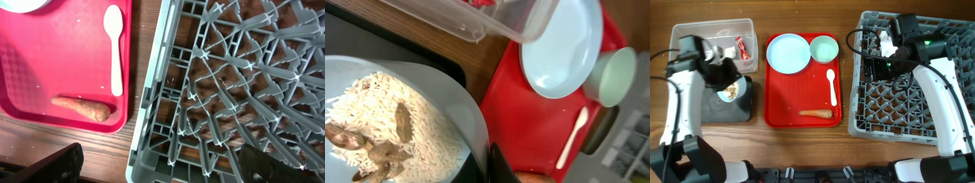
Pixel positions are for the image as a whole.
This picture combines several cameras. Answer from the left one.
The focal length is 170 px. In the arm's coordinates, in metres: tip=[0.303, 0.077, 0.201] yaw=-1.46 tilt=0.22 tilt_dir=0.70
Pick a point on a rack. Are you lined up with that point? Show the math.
Rack: pixel (156, 54)
Going straight down, the gripper lands at: (176, 82)
Gap right in the picture ≈ -0.020 m
Gap up in the picture ≈ 0.052 m
Picture right, in the arm's axes = (cos(yaw), sin(yaw)) = (cos(-1.46), sin(-1.46)) = (0.111, -0.994)
Picture up, in the arm's axes = (-sin(yaw), cos(yaw)) = (0.994, 0.111)
Move = gap right · picture right + gap up · picture up = -0.020 · (0.111, -0.994) + 0.052 · (0.994, 0.111) = (0.049, 0.026) m
New position = tip + move = (0.303, 0.077) + (0.049, 0.026) = (0.352, 0.103) m
Distance to move = √(0.049² + 0.026²) = 0.055 m
Lined up (within 0.02 m)? 0.055 ≥ 0.02, so no
